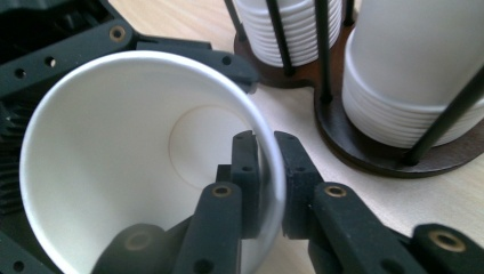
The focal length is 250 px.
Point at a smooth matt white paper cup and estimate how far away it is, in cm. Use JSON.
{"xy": [98, 179], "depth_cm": 8.7}
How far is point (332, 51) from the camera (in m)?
0.19
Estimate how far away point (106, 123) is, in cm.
8.8
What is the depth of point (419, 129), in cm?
12.2
